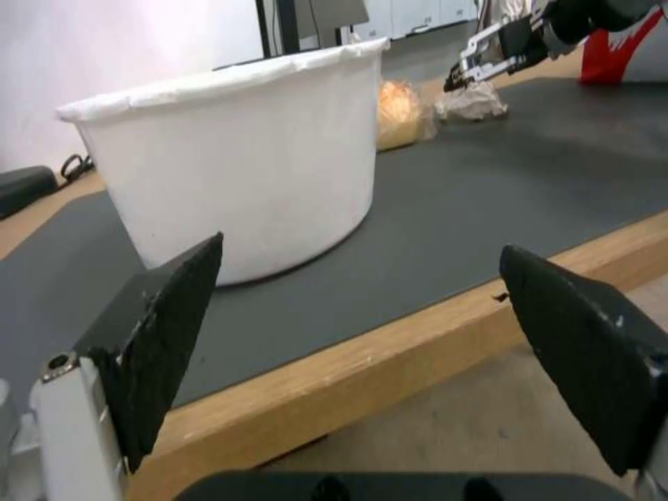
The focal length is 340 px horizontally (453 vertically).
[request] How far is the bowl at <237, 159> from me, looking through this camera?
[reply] around 180 mm
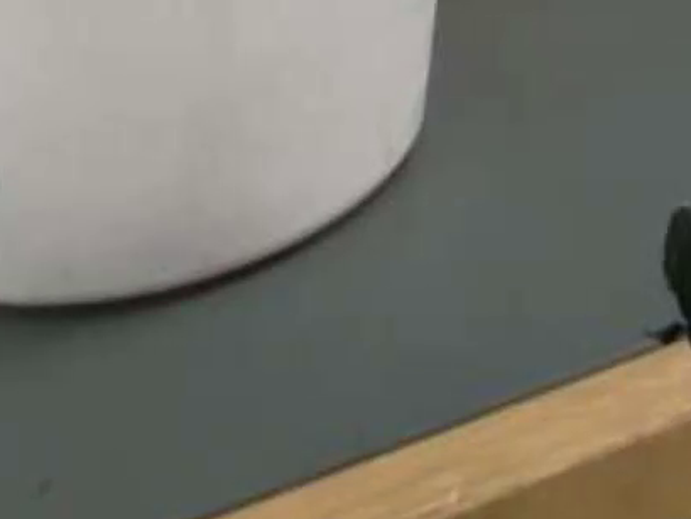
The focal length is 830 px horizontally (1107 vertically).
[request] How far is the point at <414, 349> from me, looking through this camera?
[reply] around 192 mm
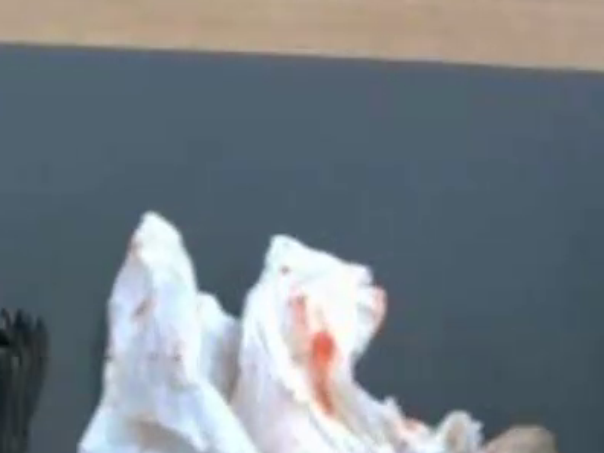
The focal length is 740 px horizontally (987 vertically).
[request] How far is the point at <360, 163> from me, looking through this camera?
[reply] around 199 mm
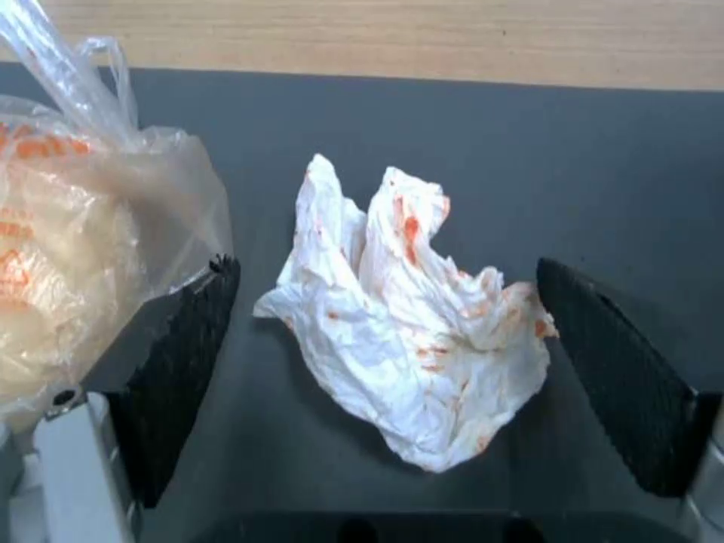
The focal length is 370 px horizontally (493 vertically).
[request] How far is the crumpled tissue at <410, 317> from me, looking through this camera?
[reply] around 104 mm
